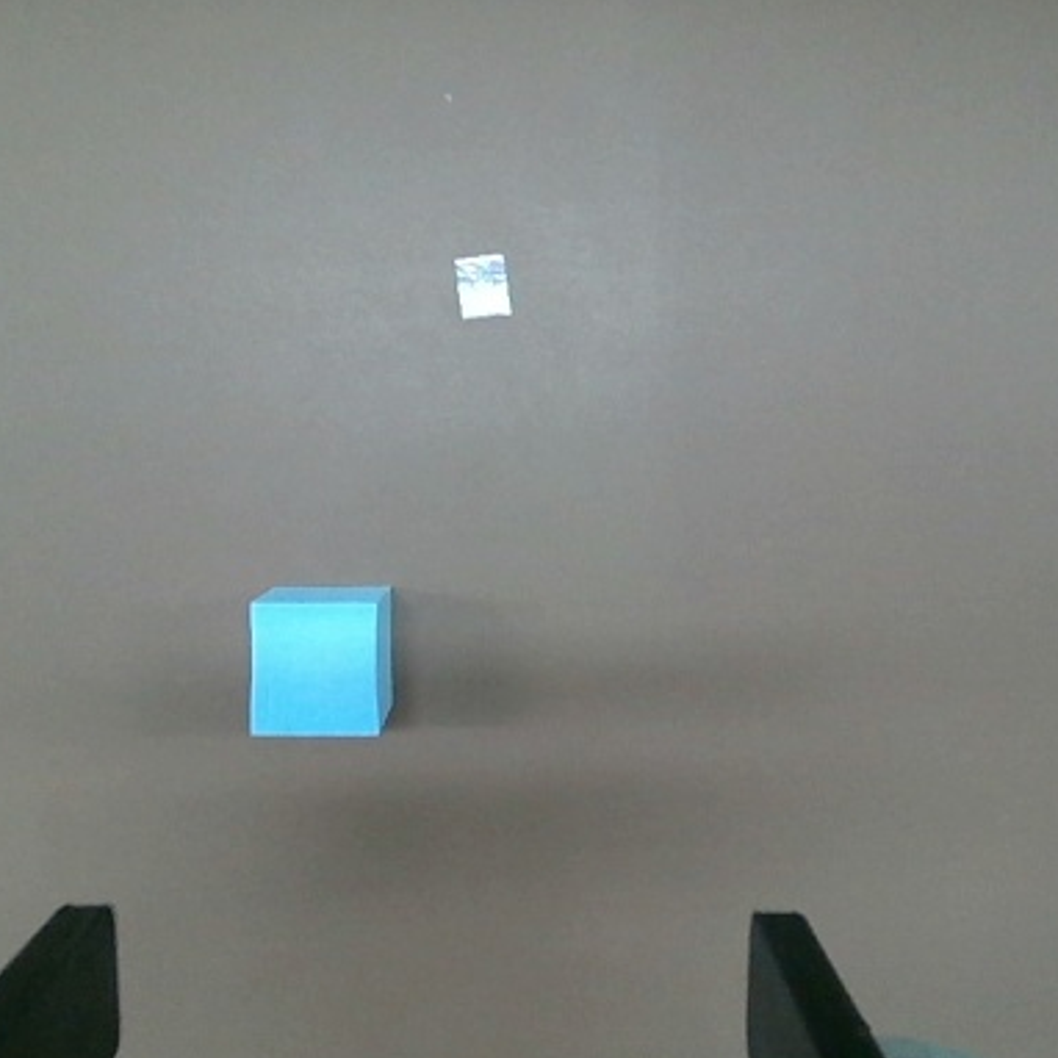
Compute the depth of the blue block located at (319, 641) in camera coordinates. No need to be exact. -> It's 48 cm away.
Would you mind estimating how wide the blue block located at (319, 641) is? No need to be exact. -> roughly 6 cm
